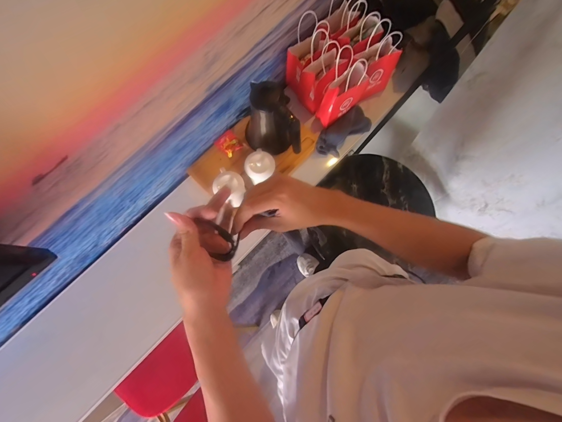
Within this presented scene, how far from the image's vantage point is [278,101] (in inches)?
25.21

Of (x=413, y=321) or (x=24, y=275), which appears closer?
(x=413, y=321)

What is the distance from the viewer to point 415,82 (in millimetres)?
871

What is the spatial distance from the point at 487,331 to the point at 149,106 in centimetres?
66.0

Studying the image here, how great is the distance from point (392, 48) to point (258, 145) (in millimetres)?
463

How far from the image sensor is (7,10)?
1.214 feet

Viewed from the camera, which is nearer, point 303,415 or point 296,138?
point 303,415

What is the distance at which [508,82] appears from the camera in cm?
60.5

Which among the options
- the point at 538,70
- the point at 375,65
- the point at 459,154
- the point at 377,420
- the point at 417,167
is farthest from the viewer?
the point at 417,167

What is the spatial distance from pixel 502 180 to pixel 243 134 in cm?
82.6

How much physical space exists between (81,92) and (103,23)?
0.121 m

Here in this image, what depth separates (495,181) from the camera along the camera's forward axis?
83.6 cm

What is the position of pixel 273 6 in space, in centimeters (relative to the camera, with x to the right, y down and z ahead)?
(-1.7, -47.7, 61.4)

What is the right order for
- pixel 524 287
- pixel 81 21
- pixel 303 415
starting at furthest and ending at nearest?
pixel 81 21
pixel 303 415
pixel 524 287

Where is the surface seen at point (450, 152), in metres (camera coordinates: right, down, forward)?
(0.577, -0.198, 0.895)

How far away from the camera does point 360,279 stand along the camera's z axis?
0.461 m

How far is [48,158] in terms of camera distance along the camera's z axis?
1.535 ft

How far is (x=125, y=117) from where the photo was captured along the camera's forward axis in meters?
0.527

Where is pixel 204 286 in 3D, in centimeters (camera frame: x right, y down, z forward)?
(-8.4, 8.2, 28.8)

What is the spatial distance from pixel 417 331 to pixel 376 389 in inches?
2.87

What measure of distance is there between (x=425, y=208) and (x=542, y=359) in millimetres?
867

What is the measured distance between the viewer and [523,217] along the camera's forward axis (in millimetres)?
854

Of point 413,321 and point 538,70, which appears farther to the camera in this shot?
point 538,70
